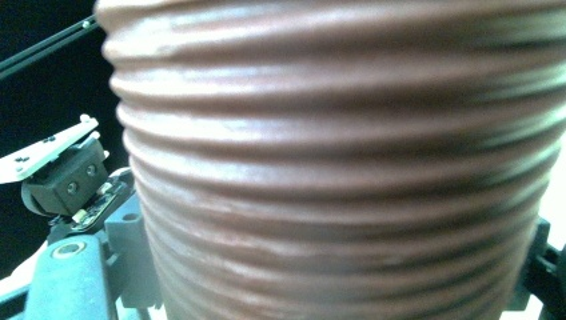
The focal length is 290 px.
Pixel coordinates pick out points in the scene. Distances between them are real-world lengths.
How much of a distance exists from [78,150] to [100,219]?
0.179 ft

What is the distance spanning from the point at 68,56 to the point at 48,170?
1079 mm

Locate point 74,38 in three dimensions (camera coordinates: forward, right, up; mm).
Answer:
(1025, -742, 434)

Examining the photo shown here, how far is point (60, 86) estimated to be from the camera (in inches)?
40.37

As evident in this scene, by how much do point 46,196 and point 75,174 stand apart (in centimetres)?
2.4

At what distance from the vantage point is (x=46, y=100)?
1.007 metres

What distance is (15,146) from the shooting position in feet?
3.192

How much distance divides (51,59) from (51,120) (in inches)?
8.36

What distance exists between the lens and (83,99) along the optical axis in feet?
3.526

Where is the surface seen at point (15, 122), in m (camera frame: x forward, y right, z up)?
(0.964, -0.894, 0.126)

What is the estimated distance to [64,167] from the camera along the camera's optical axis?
212mm

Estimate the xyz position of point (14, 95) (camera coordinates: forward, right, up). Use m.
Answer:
(0.953, -0.887, 0.213)

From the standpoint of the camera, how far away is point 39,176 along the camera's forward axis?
0.205 metres

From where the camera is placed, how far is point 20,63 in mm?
953

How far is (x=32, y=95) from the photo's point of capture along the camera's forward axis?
0.983 m

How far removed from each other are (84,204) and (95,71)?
108.9 cm

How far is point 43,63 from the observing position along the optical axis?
3.241 ft
